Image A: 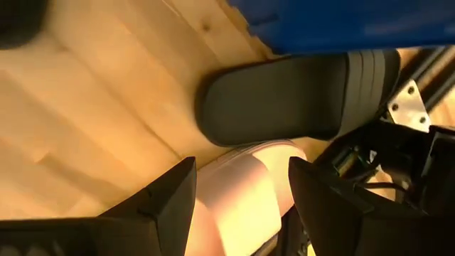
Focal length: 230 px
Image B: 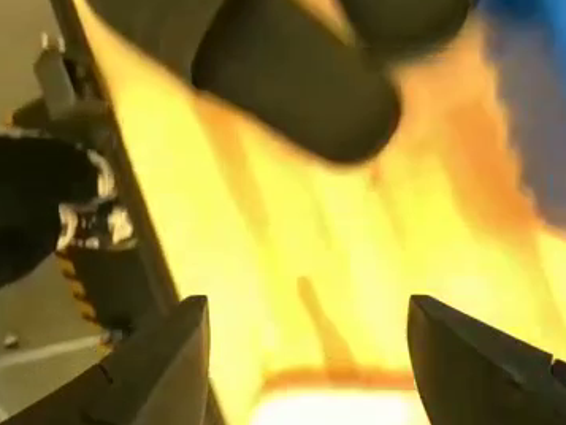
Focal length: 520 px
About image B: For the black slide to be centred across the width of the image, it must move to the right.
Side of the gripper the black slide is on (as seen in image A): right
